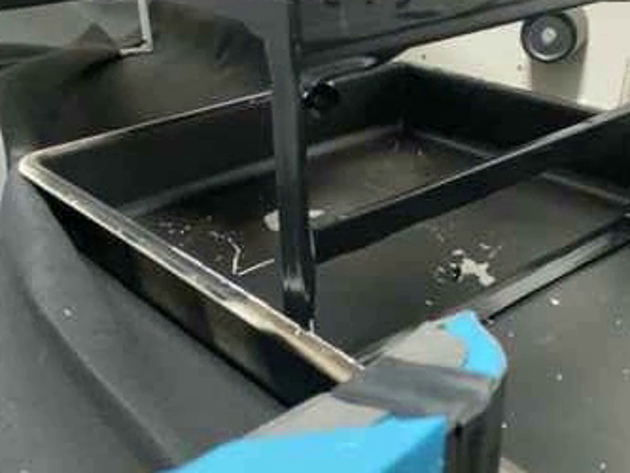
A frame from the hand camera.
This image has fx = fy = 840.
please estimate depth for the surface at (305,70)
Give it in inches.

roughly 10.1in

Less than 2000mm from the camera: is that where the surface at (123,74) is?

yes

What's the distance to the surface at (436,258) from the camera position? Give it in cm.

roughly 41.5cm

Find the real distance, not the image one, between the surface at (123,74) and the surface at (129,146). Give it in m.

roughly 0.299m

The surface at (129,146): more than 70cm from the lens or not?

no

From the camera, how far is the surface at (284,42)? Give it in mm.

roughly 251mm

